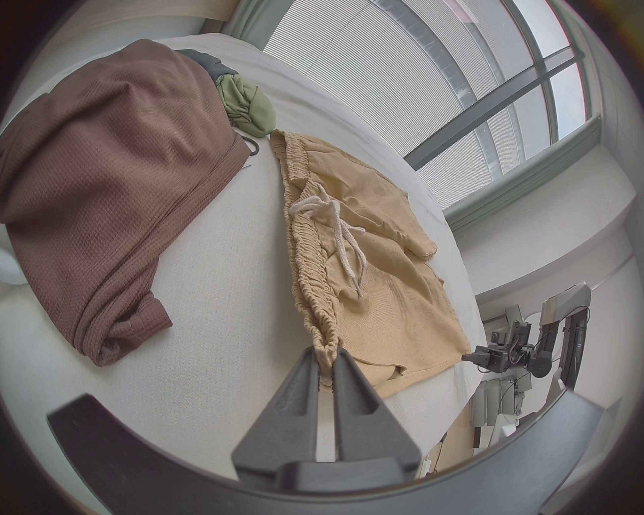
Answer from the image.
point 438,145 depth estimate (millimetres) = 1055
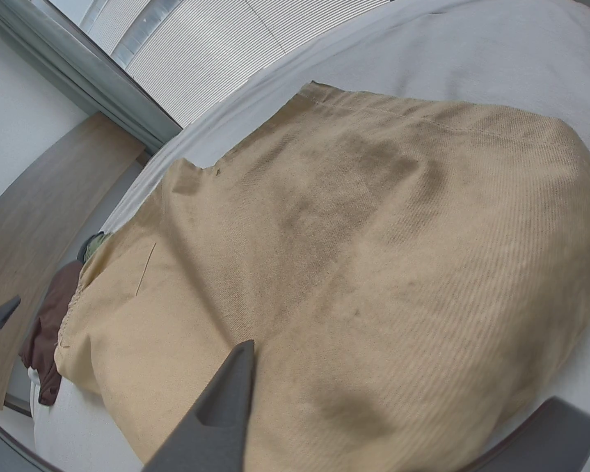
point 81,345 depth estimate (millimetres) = 133
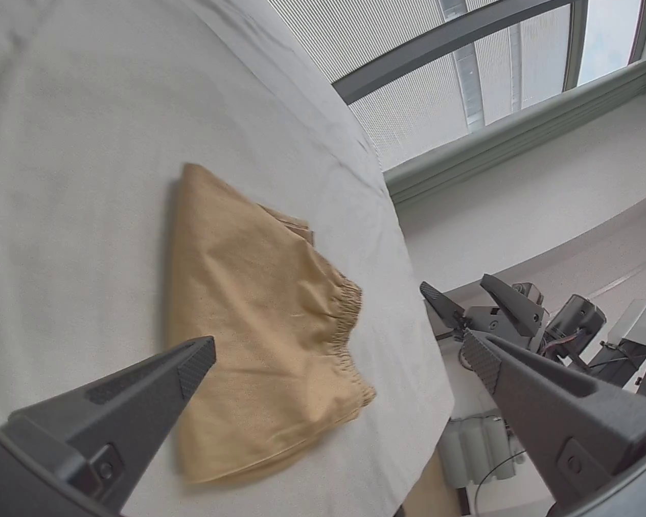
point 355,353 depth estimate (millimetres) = 414
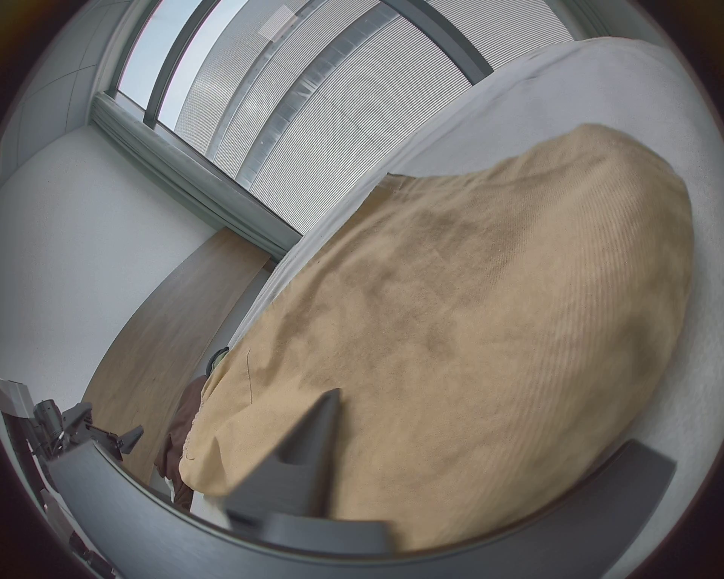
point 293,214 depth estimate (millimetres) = 1176
